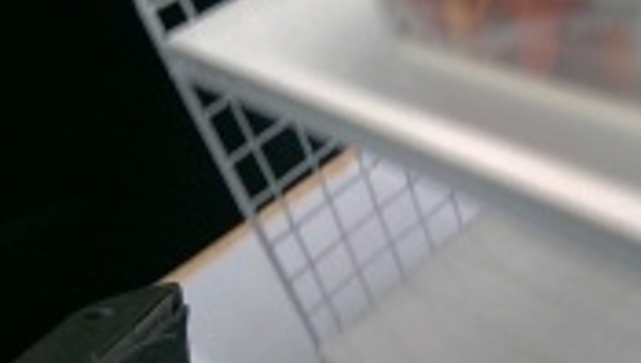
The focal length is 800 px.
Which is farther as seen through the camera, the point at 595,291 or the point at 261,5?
the point at 595,291

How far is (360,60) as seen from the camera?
277 millimetres

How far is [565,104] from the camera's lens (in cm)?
21.0

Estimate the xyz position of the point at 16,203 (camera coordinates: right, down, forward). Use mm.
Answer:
(-432, 37, 1254)

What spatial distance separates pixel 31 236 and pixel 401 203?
88.0cm

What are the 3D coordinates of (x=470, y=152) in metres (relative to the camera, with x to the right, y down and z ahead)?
(0.040, -0.008, 0.208)

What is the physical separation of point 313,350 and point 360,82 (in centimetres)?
24.0

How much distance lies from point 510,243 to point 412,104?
23.8 cm

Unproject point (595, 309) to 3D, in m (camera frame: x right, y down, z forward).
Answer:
(0.142, 0.066, 0.392)

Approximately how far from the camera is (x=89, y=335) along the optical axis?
87mm

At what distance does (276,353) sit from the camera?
47.4cm

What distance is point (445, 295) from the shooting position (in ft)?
1.444

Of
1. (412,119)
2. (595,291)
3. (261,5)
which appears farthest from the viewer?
(595,291)

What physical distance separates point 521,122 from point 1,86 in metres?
1.106

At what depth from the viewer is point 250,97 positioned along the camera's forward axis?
30.7cm

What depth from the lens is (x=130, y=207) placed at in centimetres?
132.6

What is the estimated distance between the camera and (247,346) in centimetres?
48.8

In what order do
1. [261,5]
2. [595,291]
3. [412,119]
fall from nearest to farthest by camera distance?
[412,119]
[261,5]
[595,291]

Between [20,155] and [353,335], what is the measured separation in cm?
91.9

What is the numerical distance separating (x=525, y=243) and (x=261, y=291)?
0.576ft

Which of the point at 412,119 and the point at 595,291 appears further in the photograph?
the point at 595,291

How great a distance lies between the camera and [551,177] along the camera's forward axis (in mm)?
189
